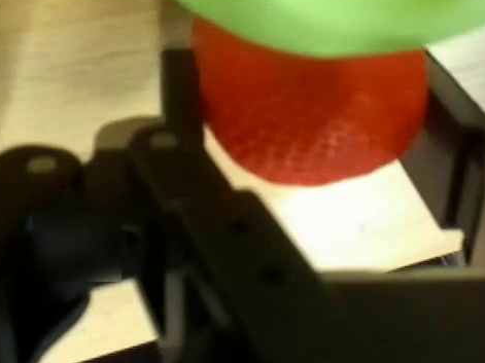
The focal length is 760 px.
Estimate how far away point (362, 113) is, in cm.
13.4
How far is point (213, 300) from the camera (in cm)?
8.5
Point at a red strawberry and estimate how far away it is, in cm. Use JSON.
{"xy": [312, 120], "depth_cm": 13.4}
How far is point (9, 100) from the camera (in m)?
0.159
